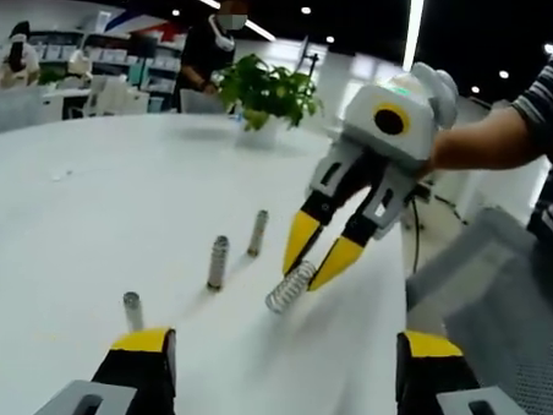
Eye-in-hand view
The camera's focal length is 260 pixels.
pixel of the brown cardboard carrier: No brown cardboard carrier in view.
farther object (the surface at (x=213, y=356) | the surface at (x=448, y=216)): surface at (x=448, y=216)
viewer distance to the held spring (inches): 7
